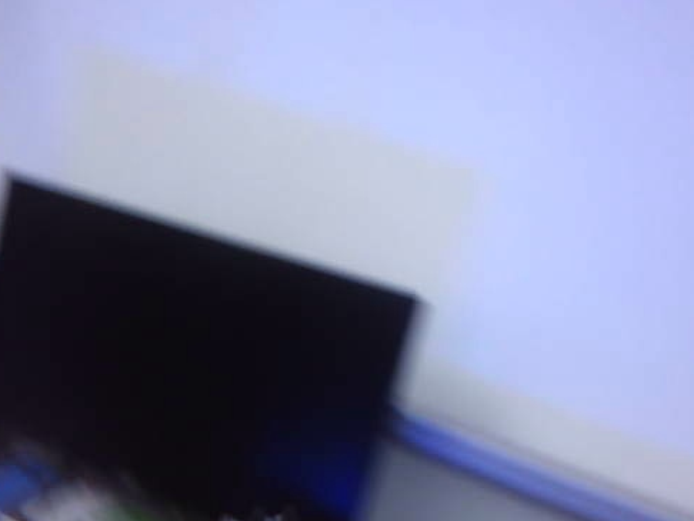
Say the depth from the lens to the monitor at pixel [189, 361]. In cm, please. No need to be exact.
Roughly 70 centimetres
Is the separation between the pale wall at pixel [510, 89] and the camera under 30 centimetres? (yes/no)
No
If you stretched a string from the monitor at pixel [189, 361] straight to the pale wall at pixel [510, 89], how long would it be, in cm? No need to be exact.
Roughly 44 centimetres
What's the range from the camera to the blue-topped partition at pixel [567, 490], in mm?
Roughly 675 millimetres
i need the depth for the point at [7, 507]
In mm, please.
Roughly 788 millimetres
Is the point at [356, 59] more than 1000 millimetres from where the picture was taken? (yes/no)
No
